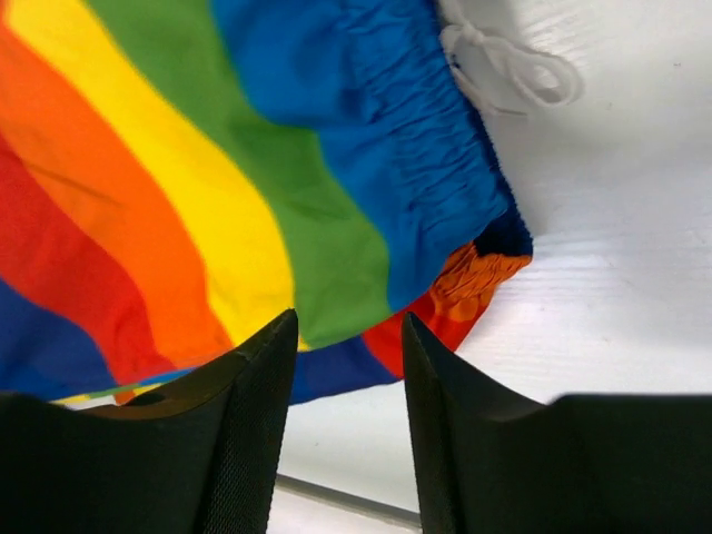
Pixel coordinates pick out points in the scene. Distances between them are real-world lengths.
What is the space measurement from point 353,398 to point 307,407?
0.176 ft

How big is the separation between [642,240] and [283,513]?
0.418 meters

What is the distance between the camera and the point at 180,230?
244mm

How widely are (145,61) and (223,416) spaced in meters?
0.168

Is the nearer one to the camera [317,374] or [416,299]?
[416,299]

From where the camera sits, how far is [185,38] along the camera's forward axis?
0.162 meters

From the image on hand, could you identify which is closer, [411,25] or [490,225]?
[411,25]

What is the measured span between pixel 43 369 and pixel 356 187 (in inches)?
12.12

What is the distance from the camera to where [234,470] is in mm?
76

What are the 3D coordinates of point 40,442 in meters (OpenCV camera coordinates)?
(-0.027, 0.015, 0.036)

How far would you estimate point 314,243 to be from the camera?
19.8 cm

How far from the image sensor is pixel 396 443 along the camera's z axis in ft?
0.995

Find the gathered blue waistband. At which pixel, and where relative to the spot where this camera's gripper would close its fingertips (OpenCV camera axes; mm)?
[434,167], offset (31, -54, 10)

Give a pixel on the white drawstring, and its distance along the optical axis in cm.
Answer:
(514,69), 16.5 cm

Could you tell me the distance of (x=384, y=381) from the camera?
9.54 inches

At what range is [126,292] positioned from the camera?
0.287m

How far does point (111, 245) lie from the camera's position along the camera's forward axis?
0.896 ft

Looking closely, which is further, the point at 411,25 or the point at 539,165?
the point at 539,165

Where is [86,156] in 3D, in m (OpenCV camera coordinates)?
(-0.159, -0.061, 0.245)
